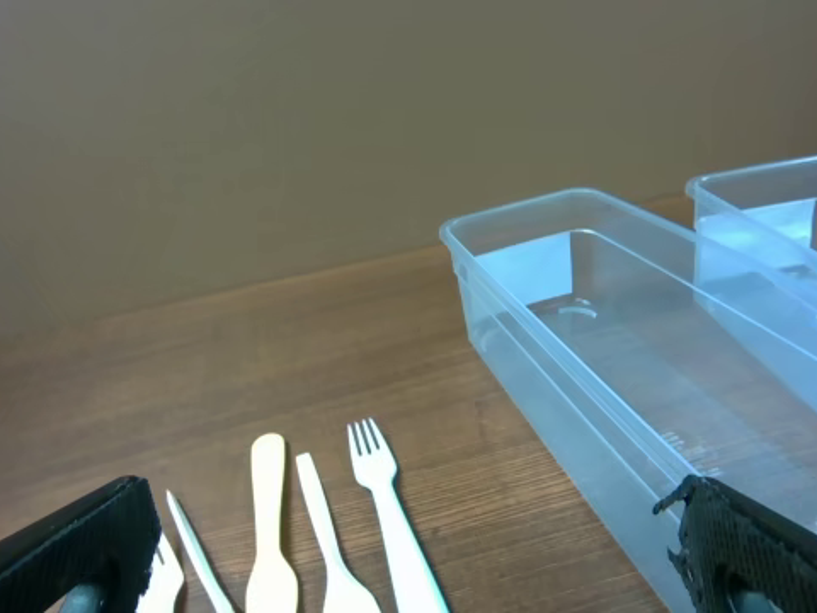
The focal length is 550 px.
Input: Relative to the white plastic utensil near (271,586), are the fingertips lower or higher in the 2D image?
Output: In the 2D image, the fingertips appear higher than the white plastic utensil near (271,586).
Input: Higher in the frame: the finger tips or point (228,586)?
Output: In the frame, the finger tips appear higher than point (228,586).
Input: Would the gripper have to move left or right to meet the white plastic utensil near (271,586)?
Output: Confirmed: left.
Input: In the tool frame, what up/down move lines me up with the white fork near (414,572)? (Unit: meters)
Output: Go 0.17 m down.
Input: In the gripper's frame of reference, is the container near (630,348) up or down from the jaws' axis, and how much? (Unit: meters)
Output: It's 0.14 m down.
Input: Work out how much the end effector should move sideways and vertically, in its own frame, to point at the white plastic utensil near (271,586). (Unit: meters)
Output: Go 0.08 m left and 0.18 m down.
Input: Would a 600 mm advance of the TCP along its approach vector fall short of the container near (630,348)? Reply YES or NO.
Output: NO
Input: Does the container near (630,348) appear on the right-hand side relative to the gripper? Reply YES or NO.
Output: YES
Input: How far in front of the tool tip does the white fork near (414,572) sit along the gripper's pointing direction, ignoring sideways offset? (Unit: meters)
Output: About 0.12 m.
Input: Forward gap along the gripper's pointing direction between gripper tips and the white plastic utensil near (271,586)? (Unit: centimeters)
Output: 12 cm more.
